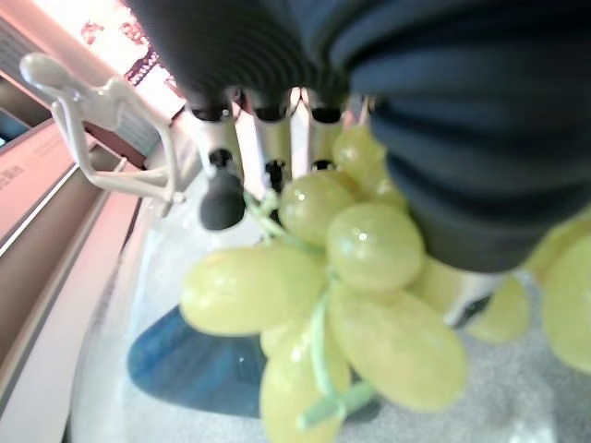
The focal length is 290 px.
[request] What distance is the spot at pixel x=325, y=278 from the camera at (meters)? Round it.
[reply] 0.09 meters
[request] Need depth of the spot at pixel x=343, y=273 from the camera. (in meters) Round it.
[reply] 0.07 meters
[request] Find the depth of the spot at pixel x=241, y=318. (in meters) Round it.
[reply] 0.09 meters
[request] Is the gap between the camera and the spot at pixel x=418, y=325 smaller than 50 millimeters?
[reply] no
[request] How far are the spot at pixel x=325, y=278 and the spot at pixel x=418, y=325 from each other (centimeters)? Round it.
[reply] 3 centimeters
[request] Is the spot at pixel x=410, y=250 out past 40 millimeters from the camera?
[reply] yes
